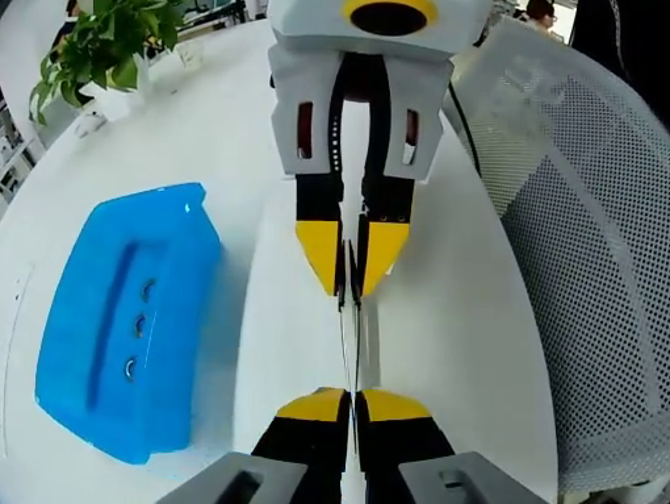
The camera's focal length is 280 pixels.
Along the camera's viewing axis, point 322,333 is 0.158 m out.
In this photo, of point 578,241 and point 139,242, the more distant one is point 139,242.
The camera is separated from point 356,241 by 0.194 m.
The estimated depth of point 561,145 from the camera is 0.183 m.
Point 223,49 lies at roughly 0.653 m from the camera.
